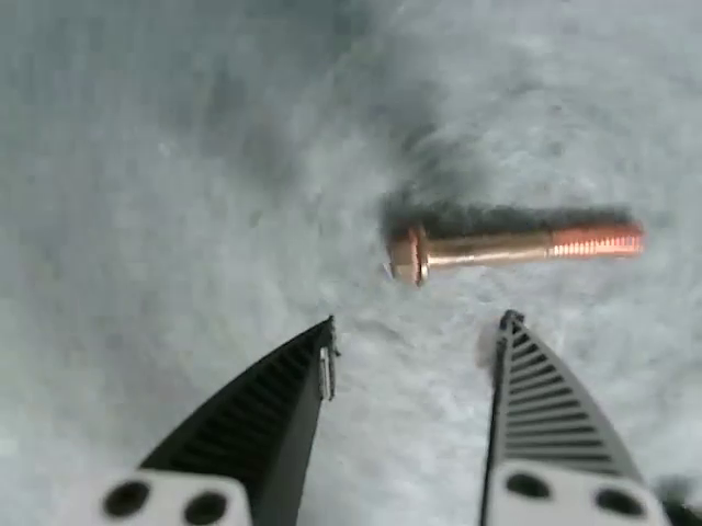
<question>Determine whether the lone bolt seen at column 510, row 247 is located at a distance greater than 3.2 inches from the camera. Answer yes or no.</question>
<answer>Yes</answer>
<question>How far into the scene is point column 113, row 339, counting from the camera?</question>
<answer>6.5 inches</answer>
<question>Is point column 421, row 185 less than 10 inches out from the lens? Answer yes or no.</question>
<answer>Yes</answer>
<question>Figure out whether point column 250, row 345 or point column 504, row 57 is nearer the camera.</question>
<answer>Point column 504, row 57</answer>
